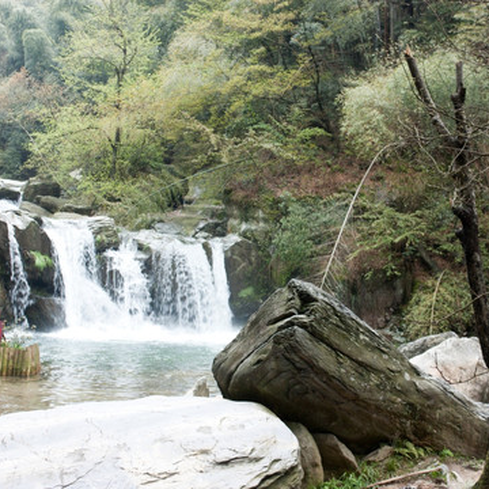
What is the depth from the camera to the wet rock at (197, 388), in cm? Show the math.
Opposite edges: (185, 393), (209, 393)
True size across the view ~ 25.8 cm
Apparent size = 209 - 185 = 24 px
Focal length ~ 520 px
Distance from the camera = focal length * true size / apparent size = 520 * 25.8 / 24 = 559.0 cm
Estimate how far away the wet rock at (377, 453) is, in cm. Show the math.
Opposite edges: (363, 461), (392, 446)
True size across the view ~ 23.6 cm
Apparent size = sqrt((392 - 363)**2 + (461 - 446)**2) = 33 px
Distance from the camera = focal length * true size / apparent size = 520 * 23.6 / 33 = 371.9 cm
